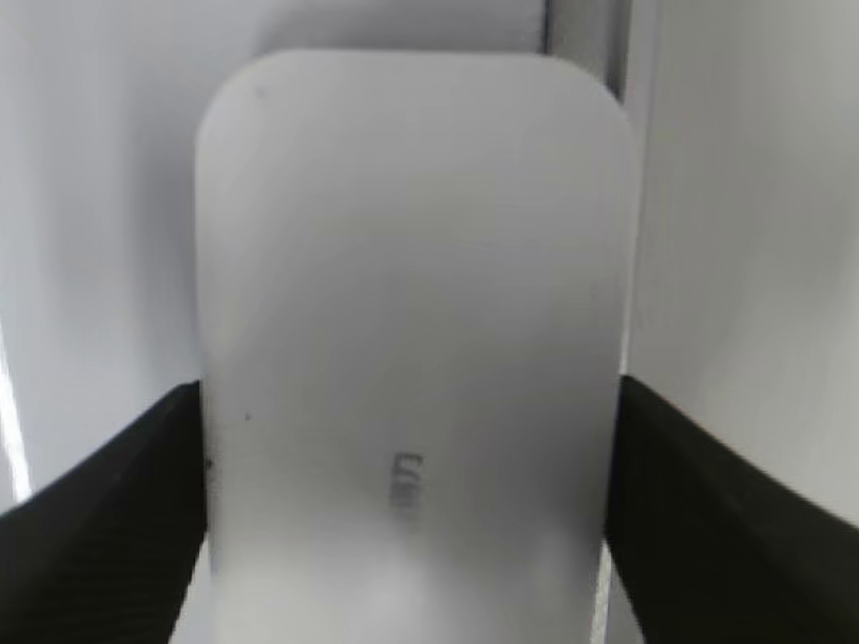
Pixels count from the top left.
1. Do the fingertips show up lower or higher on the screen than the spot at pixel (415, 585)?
Higher
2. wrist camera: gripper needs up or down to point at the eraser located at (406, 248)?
Up
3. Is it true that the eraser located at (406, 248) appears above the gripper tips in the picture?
Yes
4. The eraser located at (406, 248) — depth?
10 cm
